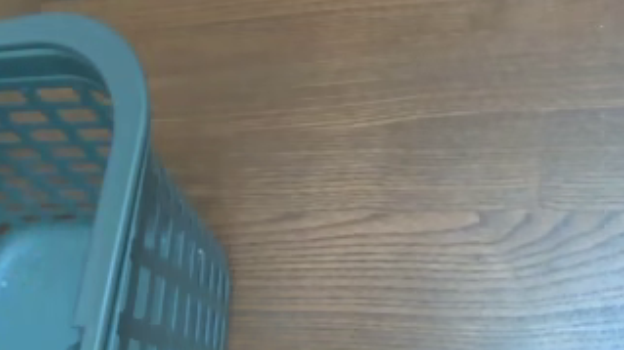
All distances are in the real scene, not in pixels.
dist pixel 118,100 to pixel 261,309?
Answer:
11.3 inches
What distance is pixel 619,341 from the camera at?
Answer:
18.3 inches
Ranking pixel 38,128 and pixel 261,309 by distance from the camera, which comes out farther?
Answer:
pixel 261,309
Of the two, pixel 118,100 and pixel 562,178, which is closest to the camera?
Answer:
pixel 118,100
